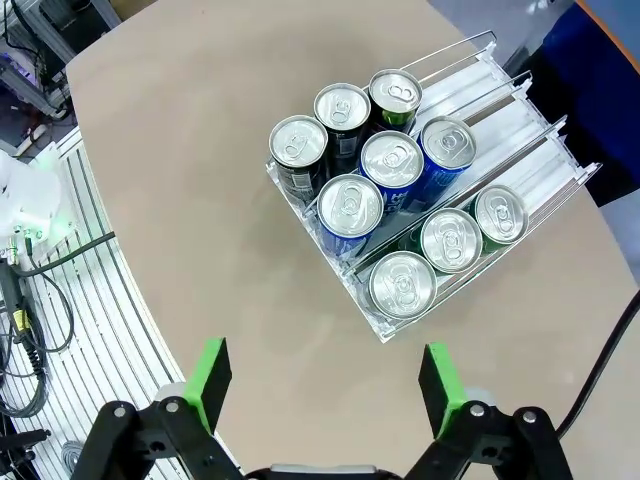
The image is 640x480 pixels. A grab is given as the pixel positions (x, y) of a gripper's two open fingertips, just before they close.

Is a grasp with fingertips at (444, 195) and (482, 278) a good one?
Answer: Yes

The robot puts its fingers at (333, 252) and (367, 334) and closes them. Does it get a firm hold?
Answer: No

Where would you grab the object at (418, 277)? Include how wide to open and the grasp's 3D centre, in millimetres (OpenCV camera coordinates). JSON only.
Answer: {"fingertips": [[417, 211], [465, 283]], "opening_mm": 74, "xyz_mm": [105, -3, 293]}

